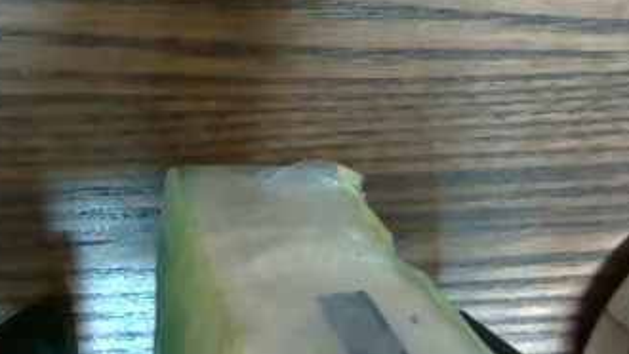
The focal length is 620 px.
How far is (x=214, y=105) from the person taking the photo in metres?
0.08

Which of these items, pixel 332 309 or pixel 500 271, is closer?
pixel 332 309

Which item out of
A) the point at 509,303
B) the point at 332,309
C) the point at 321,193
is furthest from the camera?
the point at 509,303

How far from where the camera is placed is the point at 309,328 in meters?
0.06

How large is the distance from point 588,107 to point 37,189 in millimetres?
80

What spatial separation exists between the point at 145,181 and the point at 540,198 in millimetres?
60

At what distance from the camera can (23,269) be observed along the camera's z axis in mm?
89

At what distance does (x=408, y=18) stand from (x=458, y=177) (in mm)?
26

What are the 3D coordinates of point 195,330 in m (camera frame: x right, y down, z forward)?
(-0.013, 0.016, 0.067)

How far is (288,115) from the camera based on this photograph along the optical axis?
8.6 cm

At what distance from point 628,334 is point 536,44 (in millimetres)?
47

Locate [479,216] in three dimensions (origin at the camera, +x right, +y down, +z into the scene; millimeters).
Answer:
(25, 6, 100)

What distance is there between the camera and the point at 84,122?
3.20 inches

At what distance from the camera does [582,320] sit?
11.3 cm

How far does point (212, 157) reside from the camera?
8.7cm

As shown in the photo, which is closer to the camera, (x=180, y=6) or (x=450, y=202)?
(x=180, y=6)

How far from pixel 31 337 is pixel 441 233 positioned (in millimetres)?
61

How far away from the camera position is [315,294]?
2.60 inches

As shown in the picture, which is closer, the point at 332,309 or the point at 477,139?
the point at 332,309

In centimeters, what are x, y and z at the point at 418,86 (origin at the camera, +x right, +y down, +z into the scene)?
(1.4, -1.3, 8.8)

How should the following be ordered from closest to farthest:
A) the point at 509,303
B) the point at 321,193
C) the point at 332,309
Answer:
1. the point at 332,309
2. the point at 321,193
3. the point at 509,303

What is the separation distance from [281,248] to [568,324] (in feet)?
0.21

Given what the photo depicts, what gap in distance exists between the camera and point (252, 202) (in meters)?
0.08
